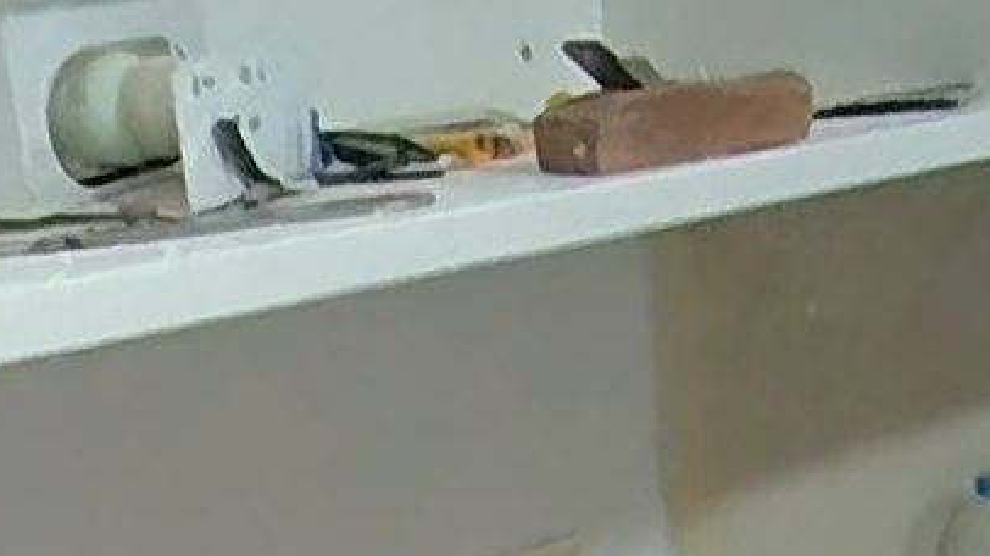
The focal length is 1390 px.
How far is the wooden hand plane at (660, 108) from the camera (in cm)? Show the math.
Endpoints: (539, 113), (810, 129)
Physical span ~ 10.9 cm
Apparent span = sqrt((810 - 539)**2 + (129 - 113)**2) = 271 px
Depth = focal length * physical span / apparent span = 1390 * 10.9 / 271 = 55.9 cm
